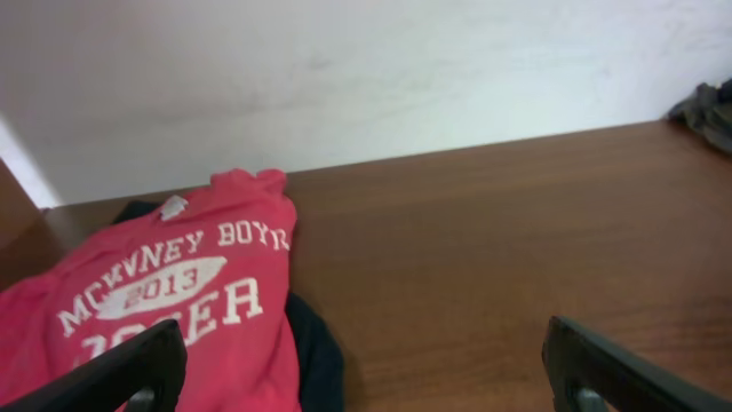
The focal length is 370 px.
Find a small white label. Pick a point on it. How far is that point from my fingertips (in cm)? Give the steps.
Where the fingertips would meet: pixel (363, 338), depth ~ 9.5 cm
Small white label: pixel (176, 204), depth ~ 53.5 cm
Ahead = object depth - fingertip depth = 53.5 - 9.5 = 44.0 cm
Right of the fingertips ~ -27.5 cm
Down from the fingertips ~ -3.7 cm
Distance = sqrt(ahead**2 + right**2 + down**2) = sqrt(44.0**2 + (-27.5)**2 + (-3.7)**2) = 52.0 cm
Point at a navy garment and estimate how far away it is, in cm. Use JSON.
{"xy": [318, 350], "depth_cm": 31.4}
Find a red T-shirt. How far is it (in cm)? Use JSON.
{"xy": [187, 264], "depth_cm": 43.0}
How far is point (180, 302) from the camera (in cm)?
38.7
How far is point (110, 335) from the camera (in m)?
0.355
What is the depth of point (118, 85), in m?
0.560
